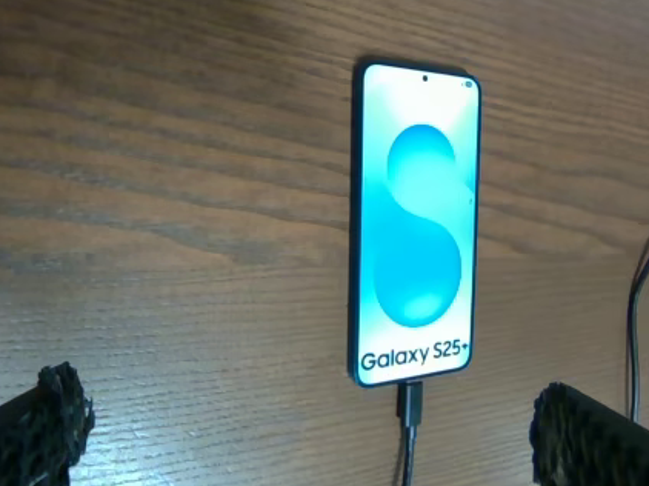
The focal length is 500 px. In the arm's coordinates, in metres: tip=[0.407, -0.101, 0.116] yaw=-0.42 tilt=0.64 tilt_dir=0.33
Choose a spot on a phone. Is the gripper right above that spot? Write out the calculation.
Phone: at (417, 99)
Where the gripper would land: (160, 306)
Gap right in the image ≈ 0.120 m
Gap up in the image ≈ 0.096 m
Image right, in the arm's axes = (cos(yaw), sin(yaw)) = (cos(-0.42), sin(-0.42)) = (0.913, -0.408)
Image up, in the arm's axes = (-sin(yaw), cos(yaw)) = (0.408, 0.913)
Move = gap right × image right + gap up × image up = 0.120 × (0.913, -0.408) + 0.096 × (0.408, 0.913) = (0.149, 0.039) m
Target = tip + move = (0.407, -0.101) + (0.149, 0.039) = (0.556, -0.062) m
Length of the move = √(0.149² + 0.039²) = 0.154 m
Lined up (within 0.02 m)? 0.154 ≥ 0.02, so no
